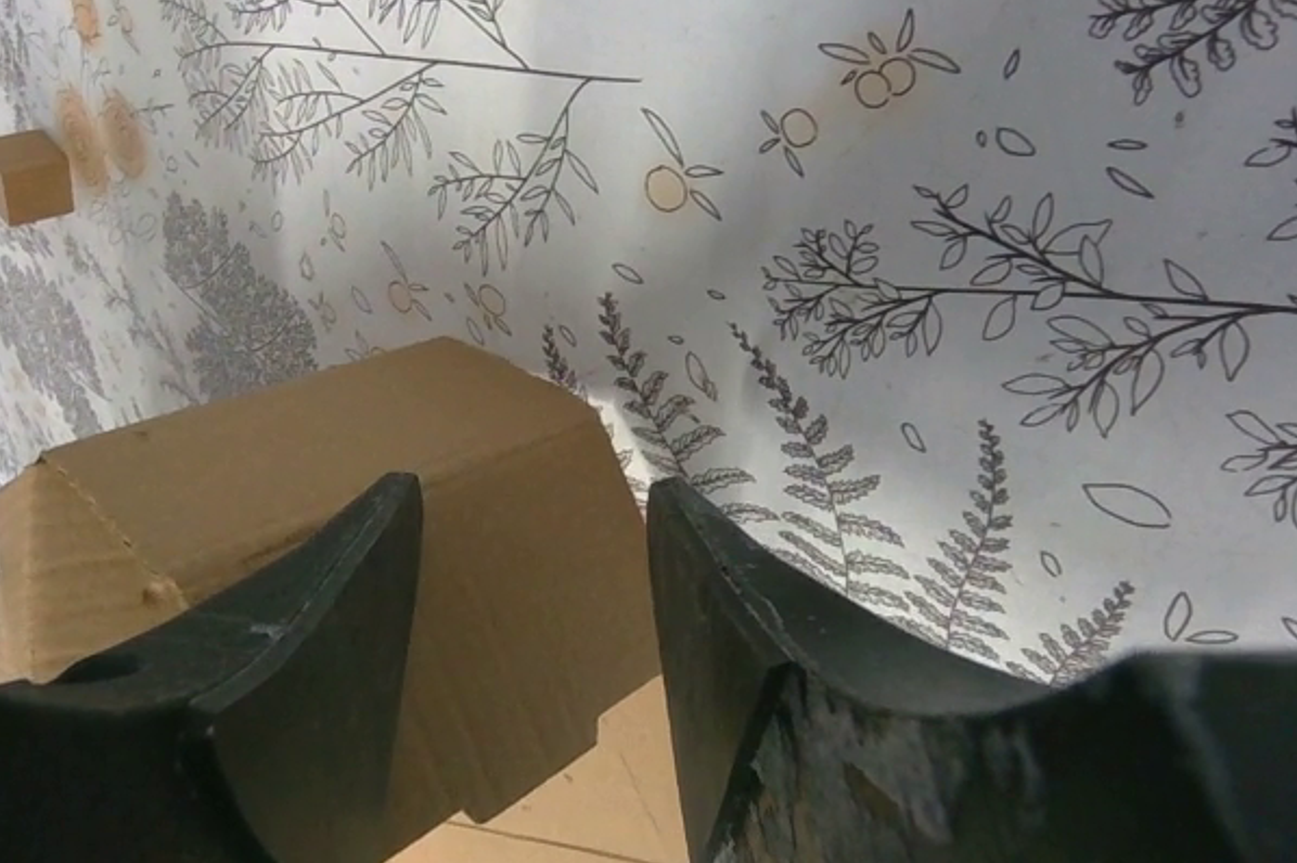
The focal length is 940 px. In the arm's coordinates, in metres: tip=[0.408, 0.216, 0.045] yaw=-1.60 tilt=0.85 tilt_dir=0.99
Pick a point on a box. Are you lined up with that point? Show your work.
Box: pixel (148, 514)
Going straight down, the gripper lands at: (684, 403)
Error right in the picture ~ -0.043 m
Error up in the picture ~ -0.004 m
Picture right, in the arm's axes = (cos(yaw), sin(yaw)) = (cos(-1.60), sin(-1.60)) = (-0.029, -1.000)
Picture up, in the arm's axes = (-sin(yaw), cos(yaw)) = (1.000, -0.029)
Move = error right * picture right + error up * picture up = -0.043 * (-0.029, -1.000) + (-0.004) * (1.000, -0.029) = (-0.003, 0.043) m
Goal = tip + move = (0.408, 0.216) + (-0.003, 0.043) = (0.405, 0.259) m
Length of the move = sqrt((-0.003)**2 + 0.043**2) = 0.043 m
Lined up (within 0.02 m)? 0.043 >= 0.02, so no
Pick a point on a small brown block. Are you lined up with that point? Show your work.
Small brown block: pixel (20, 159)
Going straight down, the gripper lands at: (684, 403)
Error right in the picture ~ -0.290 m
Error up in the picture ~ 0.000 m
Picture right, in the arm's axes = (cos(yaw), sin(yaw)) = (cos(-1.60), sin(-1.60)) = (-0.029, -1.000)
Picture up, in the arm's axes = (-sin(yaw), cos(yaw)) = (1.000, -0.029)
Move = error right * picture right + error up * picture up = -0.290 * (-0.029, -1.000) + 0.000 * (1.000, -0.029) = (0.008, 0.290) m
Goal = tip + move = (0.408, 0.216) + (0.008, 0.290) = (0.416, 0.506) m
Length of the move = sqrt(0.008**2 + 0.290**2) = 0.290 m
Lined up (within 0.02 m)? 0.290 >= 0.02, so no
